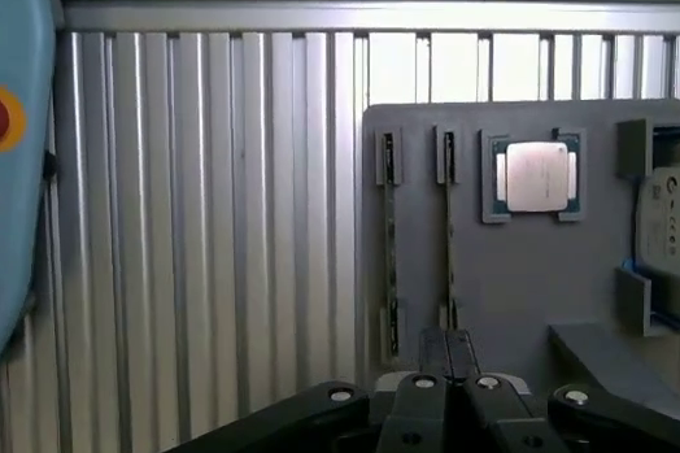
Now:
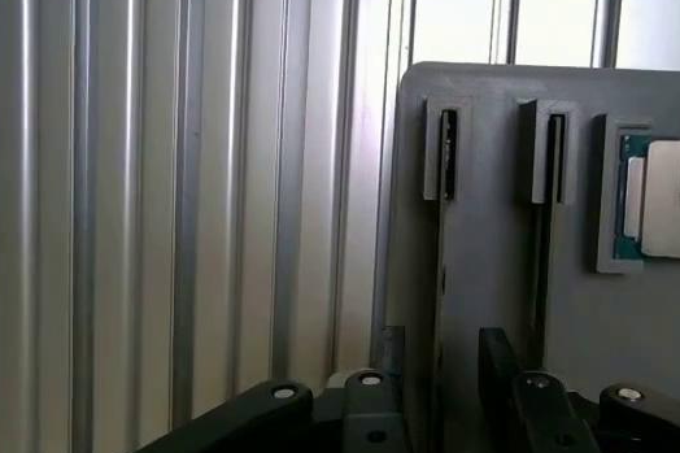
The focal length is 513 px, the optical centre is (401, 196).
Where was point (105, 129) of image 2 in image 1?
[188, 156]
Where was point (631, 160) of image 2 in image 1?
[498, 156]
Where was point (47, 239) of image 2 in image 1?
[156, 224]
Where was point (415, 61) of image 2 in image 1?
[370, 104]
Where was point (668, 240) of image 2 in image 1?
[523, 201]
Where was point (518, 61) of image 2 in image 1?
[432, 100]
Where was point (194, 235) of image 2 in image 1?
[244, 217]
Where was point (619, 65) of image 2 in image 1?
[494, 98]
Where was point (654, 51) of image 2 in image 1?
[514, 88]
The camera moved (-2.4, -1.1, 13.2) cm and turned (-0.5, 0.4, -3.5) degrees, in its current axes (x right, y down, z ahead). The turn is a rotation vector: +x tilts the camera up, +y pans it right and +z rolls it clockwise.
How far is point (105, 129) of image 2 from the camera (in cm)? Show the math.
Match in image 1: (188, 156)
Lens distortion: small
Without the rotation = (188, 156) rotated by (0.5, -0.4, 3.5) degrees = (187, 138)
Shift in x = 187 - 105 = 82 px
Pixels from centre = 187 - 401 = -214 px
Depth = (focal length * move right - pixels from centre * move ahead) / shift = (513 * (-2.4) - (-214) * 13.2) / 82 = (-1231.2 - (-2824.8)) / 82 = 1593.6 / 82 = 19.4 cm
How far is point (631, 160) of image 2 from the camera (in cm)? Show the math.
Match in image 1: (498, 156)
Lens distortion: small
Without the rotation = (498, 156) rotated by (0.5, -0.4, 3.5) degrees = (497, 157)
Shift in x = 497 - 631 = -134 px
Pixels from centre = 497 - 401 = 96 px
Depth = (focal length * move right - pixels from centre * move ahead) / shift = (513 * (-2.4) - 96 * 13.2) / (-134) = (-1231.2 - 1267.2) / (-134) = -2498.4 / (-134) = 18.6 cm
